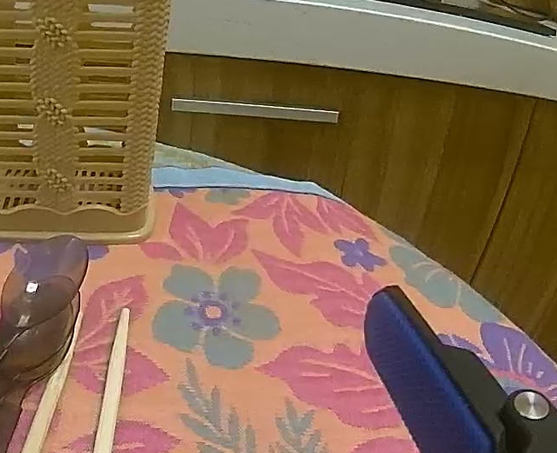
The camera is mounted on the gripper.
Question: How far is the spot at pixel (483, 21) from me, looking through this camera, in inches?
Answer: 19.3 inches

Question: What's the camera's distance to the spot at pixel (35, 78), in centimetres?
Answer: 20.7 centimetres

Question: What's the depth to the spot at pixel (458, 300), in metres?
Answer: 0.286 metres

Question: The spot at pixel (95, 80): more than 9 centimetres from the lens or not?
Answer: yes

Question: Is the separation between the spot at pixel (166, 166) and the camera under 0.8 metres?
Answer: yes

